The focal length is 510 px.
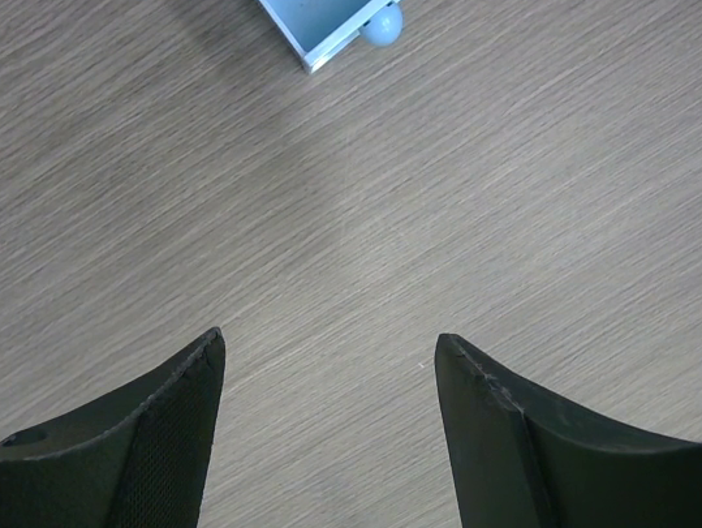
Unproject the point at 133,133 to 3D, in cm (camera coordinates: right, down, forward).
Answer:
(-10.8, -6.4, 25.3)

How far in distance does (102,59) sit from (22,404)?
19.3cm

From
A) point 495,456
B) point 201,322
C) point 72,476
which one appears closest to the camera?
point 72,476

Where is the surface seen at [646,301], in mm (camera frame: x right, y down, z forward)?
(184, 24, 317)

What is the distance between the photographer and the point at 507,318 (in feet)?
1.009

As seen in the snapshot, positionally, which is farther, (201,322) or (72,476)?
(201,322)

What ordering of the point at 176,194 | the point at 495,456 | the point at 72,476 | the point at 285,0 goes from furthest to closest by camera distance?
the point at 176,194 > the point at 285,0 > the point at 495,456 > the point at 72,476

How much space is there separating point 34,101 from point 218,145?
0.288 ft

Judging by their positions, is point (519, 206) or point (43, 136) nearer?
point (43, 136)

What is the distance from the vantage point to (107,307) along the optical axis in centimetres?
27.4

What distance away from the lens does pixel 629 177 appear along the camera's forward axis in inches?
11.55

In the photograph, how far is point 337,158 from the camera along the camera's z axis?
0.269 meters

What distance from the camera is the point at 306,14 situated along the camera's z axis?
24.5 centimetres

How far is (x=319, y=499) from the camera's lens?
326 millimetres

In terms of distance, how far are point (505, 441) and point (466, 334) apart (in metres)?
0.222

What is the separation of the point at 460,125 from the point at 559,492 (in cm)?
23.1

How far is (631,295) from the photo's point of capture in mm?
315

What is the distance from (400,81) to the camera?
0.263 m

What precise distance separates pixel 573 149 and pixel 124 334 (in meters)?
0.269

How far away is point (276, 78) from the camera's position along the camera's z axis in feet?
0.836

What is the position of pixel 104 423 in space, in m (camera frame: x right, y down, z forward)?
(-0.039, 0.025, 0.080)

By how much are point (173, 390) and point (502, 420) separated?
62 mm

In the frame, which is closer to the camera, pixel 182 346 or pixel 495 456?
pixel 495 456
